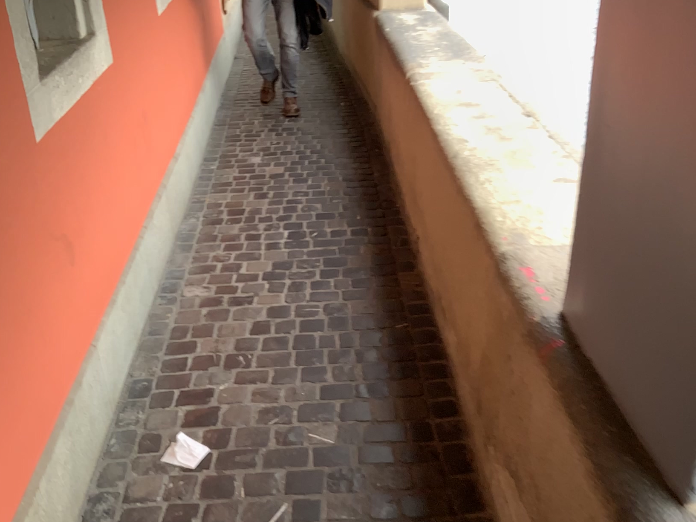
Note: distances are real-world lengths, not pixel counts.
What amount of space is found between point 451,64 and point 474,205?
1604 millimetres

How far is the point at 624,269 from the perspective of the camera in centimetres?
103

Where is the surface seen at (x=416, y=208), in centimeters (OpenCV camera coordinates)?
(28, -21, 279)

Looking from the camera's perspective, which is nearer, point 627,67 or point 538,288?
point 627,67

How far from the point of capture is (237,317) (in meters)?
2.58

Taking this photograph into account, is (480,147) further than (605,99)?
Yes

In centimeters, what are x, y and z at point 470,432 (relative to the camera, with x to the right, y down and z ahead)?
(35, 48, 192)

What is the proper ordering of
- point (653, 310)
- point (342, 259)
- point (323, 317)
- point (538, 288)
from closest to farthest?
point (653, 310), point (538, 288), point (323, 317), point (342, 259)

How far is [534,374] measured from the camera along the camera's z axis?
4.14ft

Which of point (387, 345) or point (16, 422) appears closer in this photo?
point (16, 422)

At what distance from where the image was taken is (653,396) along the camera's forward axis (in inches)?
37.7

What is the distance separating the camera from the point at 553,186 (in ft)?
6.25

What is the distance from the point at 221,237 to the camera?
321 cm

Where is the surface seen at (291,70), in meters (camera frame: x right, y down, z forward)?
(-0.40, -1.35, 4.90)

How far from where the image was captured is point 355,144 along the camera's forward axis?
14.0ft

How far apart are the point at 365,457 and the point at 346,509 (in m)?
0.19

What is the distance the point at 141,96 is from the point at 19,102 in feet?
4.21

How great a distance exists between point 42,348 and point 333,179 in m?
2.35

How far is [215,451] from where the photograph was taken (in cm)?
194

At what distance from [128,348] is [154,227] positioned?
0.74 meters

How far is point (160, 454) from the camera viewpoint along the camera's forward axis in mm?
1933

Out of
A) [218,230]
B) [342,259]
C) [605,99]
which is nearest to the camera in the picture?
[605,99]

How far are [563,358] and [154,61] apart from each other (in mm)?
2518
